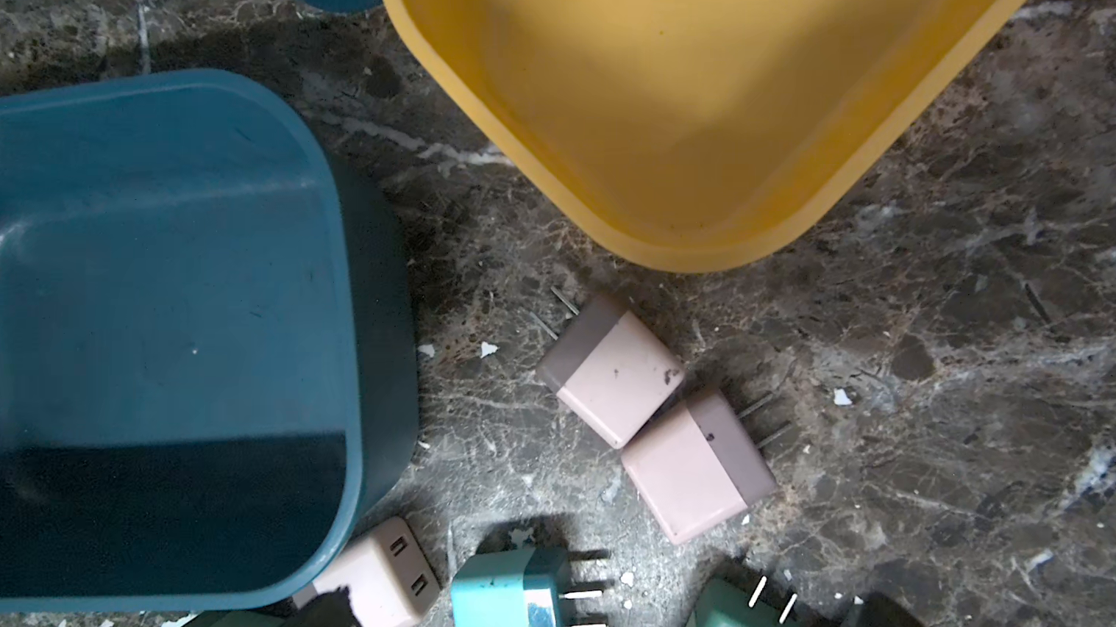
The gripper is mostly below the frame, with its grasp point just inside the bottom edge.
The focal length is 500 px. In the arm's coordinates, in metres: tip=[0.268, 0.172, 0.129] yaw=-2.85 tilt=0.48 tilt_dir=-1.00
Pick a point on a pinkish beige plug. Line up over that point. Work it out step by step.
Pinkish beige plug: pixel (694, 464)
Spot straight below the gripper: (634, 472)
Error right in the picture ≈ 0.022 m
Error up in the picture ≈ 0.004 m
Picture right, in the arm's axes = (cos(yaw), sin(yaw)) = (cos(-2.85), sin(-2.85)) = (-0.958, -0.287)
Picture up, in the arm's axes = (-sin(yaw), cos(yaw)) = (0.287, -0.958)
Move = error right × picture right + error up × picture up = 0.022 × (-0.958, -0.287) + 0.004 × (0.287, -0.958) = (-0.020, -0.010) m
Goal = tip + move = (0.268, 0.172) + (-0.020, -0.010) = (0.248, 0.162) m
Distance to move = √((-0.020)² + (-0.010)²) = 0.022 m
Lined up already (within 0.02 m)? 0.022 ≥ 0.02, so no
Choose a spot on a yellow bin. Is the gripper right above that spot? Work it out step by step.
Yellow bin: pixel (694, 45)
Spot straight below the gripper: (634, 472)
Error right in the picture ≈ 0.021 m
Error up in the picture ≈ 0.159 m
Picture right, in the arm's axes = (cos(yaw), sin(yaw)) = (cos(-2.85), sin(-2.85)) = (-0.958, -0.287)
Picture up, in the arm's axes = (-sin(yaw), cos(yaw)) = (0.287, -0.958)
Move = error right × picture right + error up × picture up = 0.021 × (-0.958, -0.287) + 0.159 × (0.287, -0.958) = (0.026, -0.158) m
Goal = tip + move = (0.268, 0.172) + (0.026, -0.158) = (0.294, 0.014) m
Distance to move = √(0.026² + (-0.158)²) = 0.160 m
Lined up (within 0.02 m)? 0.160 ≥ 0.02, so no
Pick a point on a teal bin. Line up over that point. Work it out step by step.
Teal bin: pixel (160, 367)
Spot straight below the gripper: (634, 472)
Error right in the picture ≈ -0.227 m
Error up in the picture ≈ 0.032 m
Picture right, in the arm's axes = (cos(yaw), sin(yaw)) = (cos(-2.85), sin(-2.85)) = (-0.958, -0.287)
Picture up, in the arm's axes = (-sin(yaw), cos(yaw)) = (0.287, -0.958)
Move = error right × picture right + error up × picture up = -0.227 × (-0.958, -0.287) + 0.032 × (0.287, -0.958) = (0.227, 0.034) m
Goal = tip + move = (0.268, 0.172) + (0.227, 0.034) = (0.495, 0.206) m
Distance to move = √(0.227² + 0.034²) = 0.230 m
Lined up already (within 0.02 m)? 0.230 ≥ 0.02, so no
